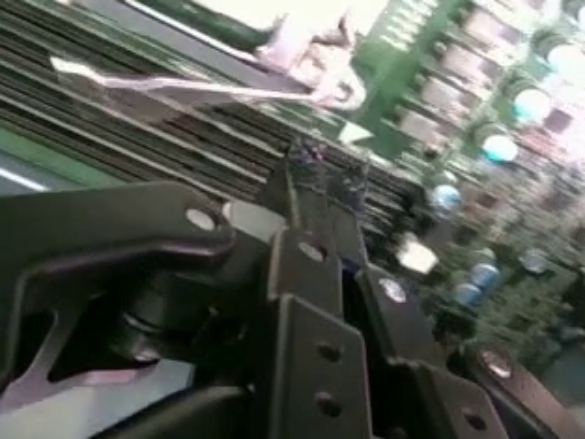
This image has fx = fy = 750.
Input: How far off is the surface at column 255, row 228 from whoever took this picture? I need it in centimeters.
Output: About 12.7 cm.
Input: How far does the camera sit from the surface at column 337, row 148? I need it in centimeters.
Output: 22.0 cm from the camera.
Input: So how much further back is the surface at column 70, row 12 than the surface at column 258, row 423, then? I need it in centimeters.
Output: Roughly 11.8 cm.
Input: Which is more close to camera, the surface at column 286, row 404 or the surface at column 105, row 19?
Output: The surface at column 286, row 404, by the look of it.
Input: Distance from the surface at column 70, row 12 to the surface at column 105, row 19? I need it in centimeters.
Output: My estimate is 1.0 cm.
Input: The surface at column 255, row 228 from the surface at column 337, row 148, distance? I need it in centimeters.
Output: roughly 9.7 cm
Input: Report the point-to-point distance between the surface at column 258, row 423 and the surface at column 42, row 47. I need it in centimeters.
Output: It's about 15.3 cm.
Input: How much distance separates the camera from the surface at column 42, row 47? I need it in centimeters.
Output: I'd estimate 19.9 cm.
